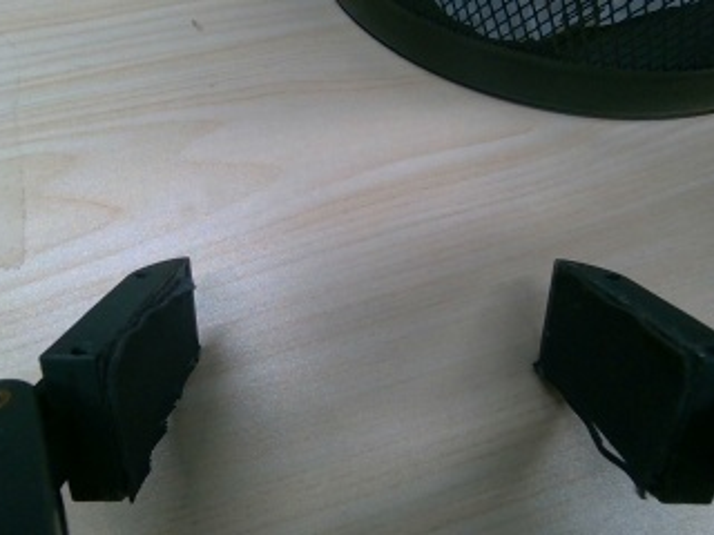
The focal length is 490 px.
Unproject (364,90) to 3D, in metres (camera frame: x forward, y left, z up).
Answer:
(0.159, -0.002, 0.058)

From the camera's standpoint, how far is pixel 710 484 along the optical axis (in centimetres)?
7.2

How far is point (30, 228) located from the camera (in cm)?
12.7

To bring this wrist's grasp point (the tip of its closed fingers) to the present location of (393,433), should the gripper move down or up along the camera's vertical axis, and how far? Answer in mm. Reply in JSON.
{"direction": "down", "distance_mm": 30}

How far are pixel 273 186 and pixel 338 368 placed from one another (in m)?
0.057

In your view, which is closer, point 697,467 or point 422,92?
point 697,467

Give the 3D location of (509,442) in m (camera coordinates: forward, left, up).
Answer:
(0.110, -0.034, -0.039)

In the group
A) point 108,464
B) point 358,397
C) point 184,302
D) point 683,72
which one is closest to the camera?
point 108,464

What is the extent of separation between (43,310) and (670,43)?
0.188 metres

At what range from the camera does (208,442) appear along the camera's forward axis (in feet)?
0.348

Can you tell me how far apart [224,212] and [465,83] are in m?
0.088

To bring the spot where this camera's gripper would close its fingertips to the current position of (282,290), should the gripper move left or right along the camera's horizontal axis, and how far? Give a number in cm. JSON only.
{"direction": "left", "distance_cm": 2.3}

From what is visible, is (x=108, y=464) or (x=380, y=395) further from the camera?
(x=380, y=395)

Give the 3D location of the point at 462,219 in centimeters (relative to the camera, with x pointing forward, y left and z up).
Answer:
(13.7, -2.9, 1.3)

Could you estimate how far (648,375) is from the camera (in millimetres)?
75

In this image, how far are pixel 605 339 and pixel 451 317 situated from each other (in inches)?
1.75

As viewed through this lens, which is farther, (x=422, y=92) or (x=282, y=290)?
(x=422, y=92)

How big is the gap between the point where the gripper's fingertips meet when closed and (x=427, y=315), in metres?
0.018

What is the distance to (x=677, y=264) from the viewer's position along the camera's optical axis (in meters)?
0.135

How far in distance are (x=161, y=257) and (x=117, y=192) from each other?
1.04 inches

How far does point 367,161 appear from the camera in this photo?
145mm

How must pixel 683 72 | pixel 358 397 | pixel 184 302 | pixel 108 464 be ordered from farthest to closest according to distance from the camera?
pixel 683 72 → pixel 358 397 → pixel 184 302 → pixel 108 464

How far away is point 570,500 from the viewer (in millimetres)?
106

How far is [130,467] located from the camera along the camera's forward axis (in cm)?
6.5

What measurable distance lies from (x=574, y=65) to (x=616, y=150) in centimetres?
3.0

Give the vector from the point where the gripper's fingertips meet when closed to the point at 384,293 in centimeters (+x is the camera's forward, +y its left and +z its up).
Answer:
(1.2, -0.4, 0.1)

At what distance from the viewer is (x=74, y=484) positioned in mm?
63
